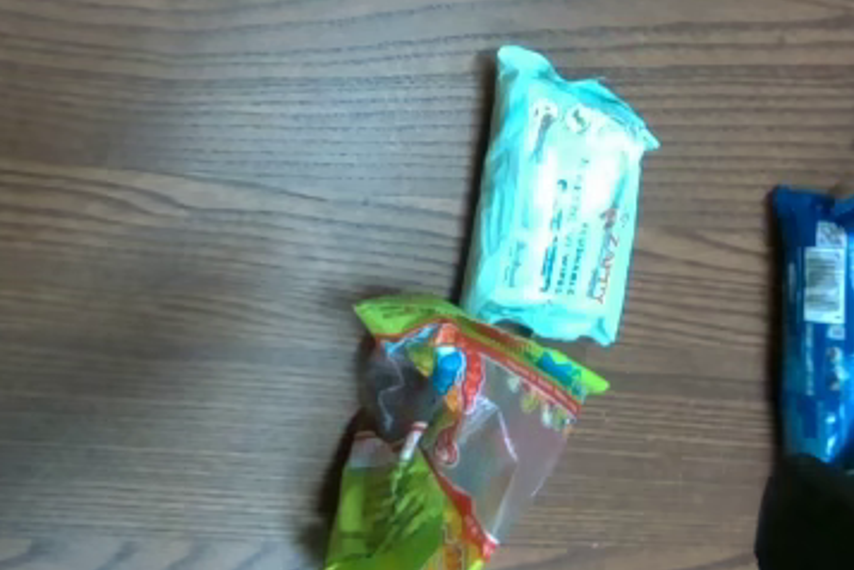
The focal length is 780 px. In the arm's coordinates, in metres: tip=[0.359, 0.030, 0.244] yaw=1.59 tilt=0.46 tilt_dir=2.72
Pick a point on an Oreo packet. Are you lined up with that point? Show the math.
Oreo packet: at (840, 233)
Spot straight below the gripper: (219, 274)
Gap right in the image ≈ 0.288 m
Gap up in the image ≈ 0.017 m
Image right, in the arm's axes = (cos(yaw), sin(yaw)) = (cos(1.59), sin(1.59)) = (-0.019, 1.000)
Image up, in the arm's axes = (-sin(yaw), cos(yaw)) = (-1.000, -0.019)
Move = gap right × image right + gap up × image up = 0.288 × (-0.019, 1.000) + 0.017 × (-1.000, -0.019) = (-0.022, 0.288) m
Target = tip + move = (0.359, 0.030) + (-0.022, 0.288) = (0.337, 0.318) m
Distance to move = √((-0.022)² + 0.288²) = 0.289 m
Lined up (within 0.02 m)? 0.289 ≥ 0.02, so no
